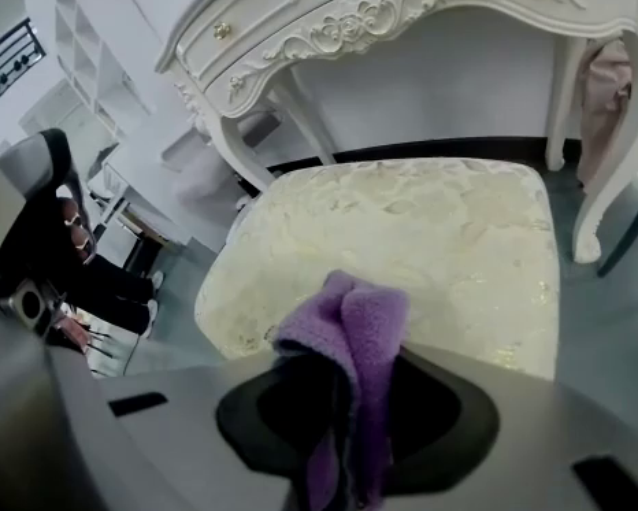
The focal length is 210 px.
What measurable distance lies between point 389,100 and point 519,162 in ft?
1.832

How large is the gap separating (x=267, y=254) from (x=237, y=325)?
0.071 meters

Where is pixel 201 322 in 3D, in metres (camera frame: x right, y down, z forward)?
(-0.127, 0.072, 0.212)

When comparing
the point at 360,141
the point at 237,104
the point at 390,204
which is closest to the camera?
the point at 390,204

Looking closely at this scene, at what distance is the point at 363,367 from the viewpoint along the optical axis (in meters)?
0.088

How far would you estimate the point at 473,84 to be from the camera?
403 mm

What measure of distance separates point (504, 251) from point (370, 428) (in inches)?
4.97

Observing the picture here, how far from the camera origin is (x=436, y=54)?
0.387 m

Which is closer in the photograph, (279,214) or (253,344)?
(253,344)

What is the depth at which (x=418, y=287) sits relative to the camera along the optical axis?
115mm

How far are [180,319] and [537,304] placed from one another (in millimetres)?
1470

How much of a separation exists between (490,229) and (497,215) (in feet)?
0.045

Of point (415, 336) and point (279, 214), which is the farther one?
point (279, 214)

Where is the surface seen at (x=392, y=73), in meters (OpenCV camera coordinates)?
(0.216, -0.606, 0.507)

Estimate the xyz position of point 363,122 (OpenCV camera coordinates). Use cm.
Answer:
(16.4, -54.3, 72.9)

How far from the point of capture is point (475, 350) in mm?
82

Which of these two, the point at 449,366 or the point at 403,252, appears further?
the point at 403,252

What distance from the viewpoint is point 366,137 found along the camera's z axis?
787 millimetres

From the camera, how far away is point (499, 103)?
1.318 feet

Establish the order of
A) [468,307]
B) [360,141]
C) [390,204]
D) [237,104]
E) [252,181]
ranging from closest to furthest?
1. [468,307]
2. [390,204]
3. [237,104]
4. [252,181]
5. [360,141]

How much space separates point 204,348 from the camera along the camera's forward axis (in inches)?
36.12

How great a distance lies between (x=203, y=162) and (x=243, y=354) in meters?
0.825

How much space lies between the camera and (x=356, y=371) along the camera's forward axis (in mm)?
89
